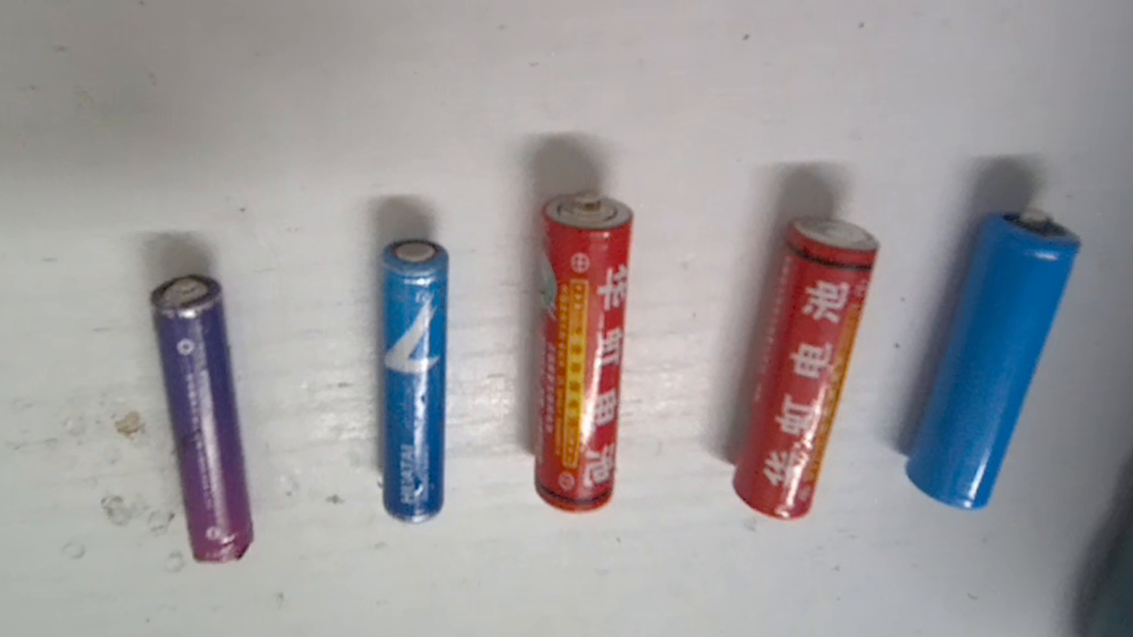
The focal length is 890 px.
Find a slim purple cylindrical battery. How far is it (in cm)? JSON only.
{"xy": [185, 301], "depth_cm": 12.5}
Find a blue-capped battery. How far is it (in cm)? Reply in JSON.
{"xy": [1025, 250], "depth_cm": 14.2}
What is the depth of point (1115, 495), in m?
0.181
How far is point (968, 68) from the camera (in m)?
0.141
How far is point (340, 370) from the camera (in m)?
0.142
